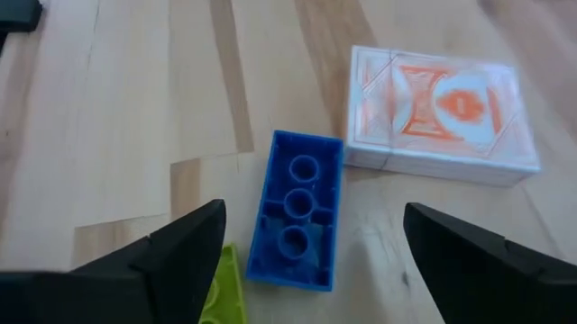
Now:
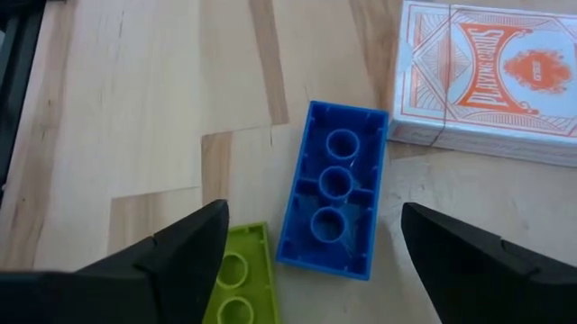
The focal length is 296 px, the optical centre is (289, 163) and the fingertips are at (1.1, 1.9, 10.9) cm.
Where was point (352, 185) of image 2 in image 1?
[313, 205]
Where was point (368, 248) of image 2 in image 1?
[330, 262]
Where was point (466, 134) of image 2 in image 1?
[409, 158]
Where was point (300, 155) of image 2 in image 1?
[266, 179]
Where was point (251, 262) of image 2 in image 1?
[221, 283]
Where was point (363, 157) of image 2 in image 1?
[323, 179]
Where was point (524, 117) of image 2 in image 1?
[454, 143]
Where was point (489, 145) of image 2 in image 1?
[428, 167]
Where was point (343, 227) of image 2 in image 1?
[307, 243]
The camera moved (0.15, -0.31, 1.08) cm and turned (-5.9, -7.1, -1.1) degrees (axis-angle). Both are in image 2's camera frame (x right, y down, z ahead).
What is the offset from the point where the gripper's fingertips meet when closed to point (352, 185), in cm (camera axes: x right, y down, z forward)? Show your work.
Same point in image 1: (313, 205)
Lens distortion: small
With the camera's turn undone = (313, 205) rotated by (5.9, 7.1, 1.1) degrees = (350, 175)
Parallax in y = 175 - 185 = -10 px
Pixels from centre = 175 - 163 = 12 px
Depth = (focal length * move down - pixels from centre * move ahead) / parallax = (296 * (-0.31) - 12 * 1.08) / (-10) = (-91.76 - 12.96) / (-10) = -104.72 / (-10) = 10.5 cm
Right of the camera = (x - centre x) * depth / focal length = (352 - 289) * 10.5 / 296 = 2.2 cm
Down from the camera = (y - centre y) * depth / focal length = (185 - 163) * 10.5 / 296 = 0.8 cm
From the fingertips = (right, down, depth) - fingertips = (2.2, 0.8, 10.5) - (1.1, 1.9, 10.9) = (1.1, -1.1, -0.4) cm
Between the fingers? maybe
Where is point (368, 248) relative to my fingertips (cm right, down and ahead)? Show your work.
Same point in image 1: (330, 262)
Lens distortion: small
With the camera's turn undone = (330, 262) rotated by (5.9, 7.1, 1.1) degrees = (365, 232)
Parallax in y = 232 - 248 = -16 px
Pixels from centre = 232 - 163 = 69 px
Depth = (focal length * move down - pixels from centre * move ahead) / parallax = (296 * (-0.31) - 69 * 1.08) / (-16) = (-91.76 - 74.52) / (-16) = -166.28 / (-16) = 10.4 cm
Right of the camera = (x - centre x) * depth / focal length = (368 - 289) * 10.4 / 296 = 2.8 cm
Down from the camera = (y - centre y) * depth / focal length = (248 - 163) * 10.4 / 296 = 3.0 cm
From the fingertips = (right, down, depth) - fingertips = (2.8, 3.0, 10.4) - (1.1, 1.9, 10.9) = (1.7, 1.1, -0.5) cm
Between the fingers? yes
